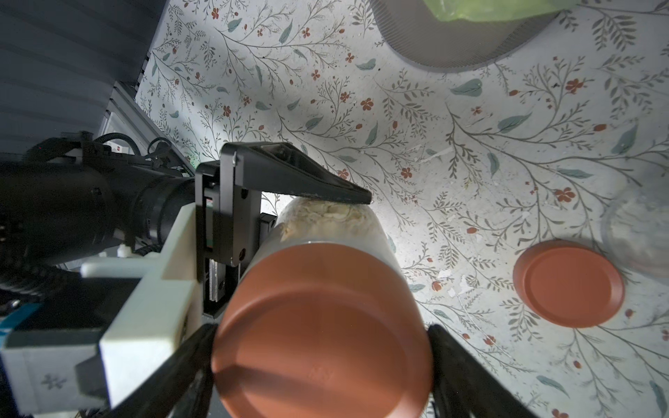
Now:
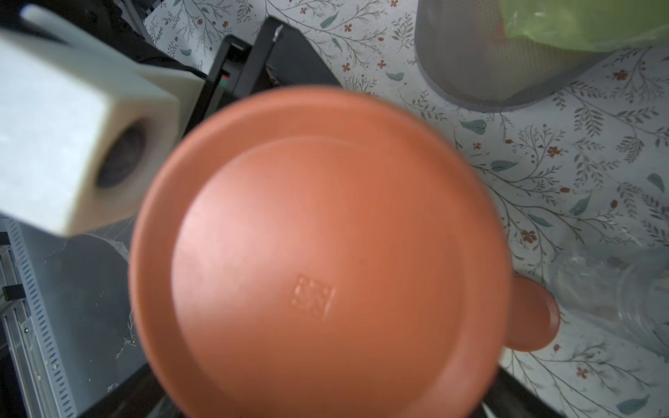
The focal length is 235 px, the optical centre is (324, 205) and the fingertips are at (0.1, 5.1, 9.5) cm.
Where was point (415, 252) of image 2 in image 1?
out of view
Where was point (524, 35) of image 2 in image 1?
[461, 18]
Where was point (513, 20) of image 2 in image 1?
[441, 7]
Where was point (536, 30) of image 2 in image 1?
[467, 11]
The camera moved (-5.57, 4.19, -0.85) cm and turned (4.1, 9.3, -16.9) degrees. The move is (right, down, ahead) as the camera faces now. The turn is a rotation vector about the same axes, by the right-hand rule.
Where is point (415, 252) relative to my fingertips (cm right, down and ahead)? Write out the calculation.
Match in image 1: out of view, so can't triangulate
Depth by eye ~ 5.1 cm
Right of the camera = (x - centre x) * depth / focal length = (415 - 324) * 5.1 / 235 = 2.0 cm
Down from the camera = (y - centre y) * depth / focal length = (252 - 205) * 5.1 / 235 = 1.0 cm
From the fingertips = (right, down, depth) - fingertips = (2.0, 1.0, 5.1) - (0.1, 5.1, 9.5) = (1.9, -4.1, -4.4) cm
Between the fingers? no
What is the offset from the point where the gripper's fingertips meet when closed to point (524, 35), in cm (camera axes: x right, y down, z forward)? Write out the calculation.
Match in image 1: (461, 18)
Lens distortion: small
Corrected for the turn = (461, 18) rotated by (-4.1, -9.3, 16.9) degrees = (448, 94)
Parallax in x = 448 - 524 = -76 px
Pixels from centre = 448 - 324 = 124 px
Depth = (focal length * move right - pixels from centre * move ahead) / parallax = (235 * (-5.57) - 124 * (-0.85)) / (-76) = (-1308.95 - (-105.4)) / (-76) = -1203.55 / (-76) = 15.8 cm
Right of the camera ~ 13.6 cm
Down from the camera ~ -10.7 cm
From the fingertips = (right, down, depth) - fingertips = (13.6, -10.7, 15.8) - (0.1, 5.1, 9.5) = (13.5, -15.8, 6.3) cm
Between the fingers? no
